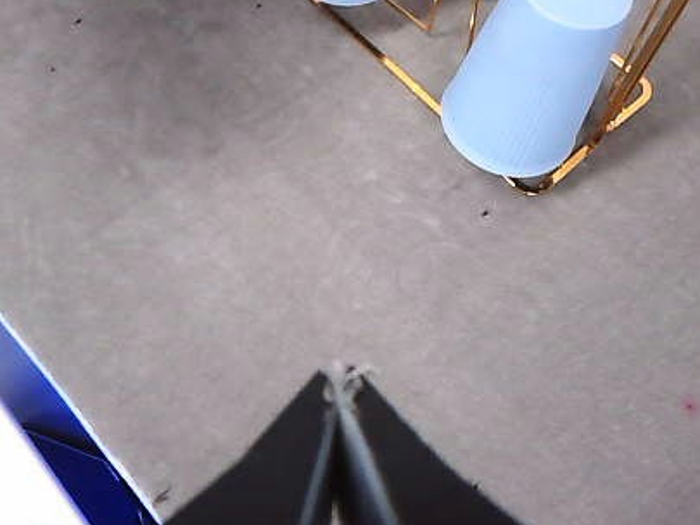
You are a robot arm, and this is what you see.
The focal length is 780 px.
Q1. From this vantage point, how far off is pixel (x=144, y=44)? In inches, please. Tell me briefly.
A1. The estimated depth of pixel (x=144, y=44) from the camera is 20.2 inches.

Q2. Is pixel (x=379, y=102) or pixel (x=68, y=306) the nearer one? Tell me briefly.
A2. Measured from the camera, the closer of pixel (x=379, y=102) and pixel (x=68, y=306) is pixel (x=68, y=306).

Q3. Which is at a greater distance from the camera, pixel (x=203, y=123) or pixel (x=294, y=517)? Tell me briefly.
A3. Of the pair pixel (x=203, y=123) and pixel (x=294, y=517), the one farther out is pixel (x=203, y=123).

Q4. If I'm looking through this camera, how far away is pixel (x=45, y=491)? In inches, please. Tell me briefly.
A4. In camera coordinates, pixel (x=45, y=491) has a depth of 16.0 inches.

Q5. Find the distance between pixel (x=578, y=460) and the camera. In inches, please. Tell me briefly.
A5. Pixel (x=578, y=460) lies at roughly 16.8 inches from the camera.

